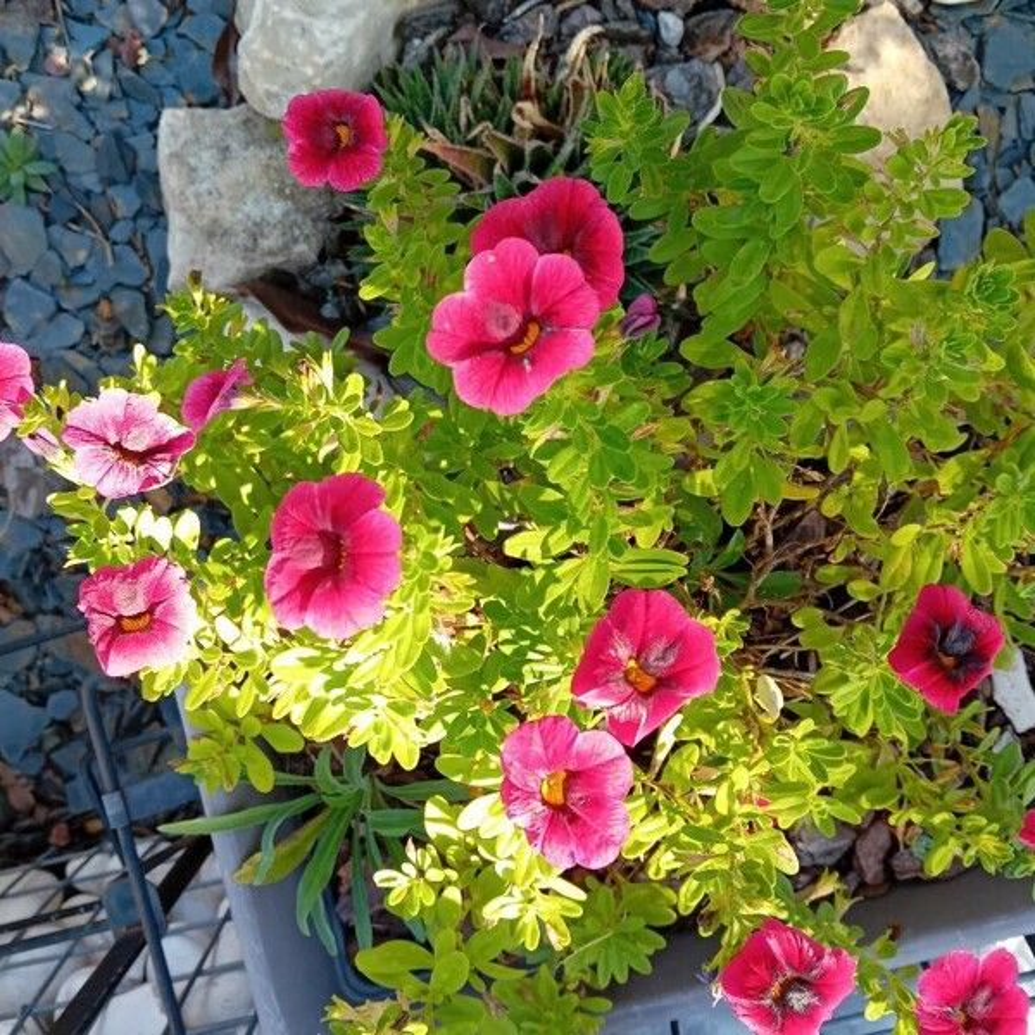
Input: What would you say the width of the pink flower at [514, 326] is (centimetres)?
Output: Approximately 2.9 centimetres.
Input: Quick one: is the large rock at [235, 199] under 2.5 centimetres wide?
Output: No.
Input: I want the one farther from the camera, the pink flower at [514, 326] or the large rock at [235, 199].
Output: The large rock.
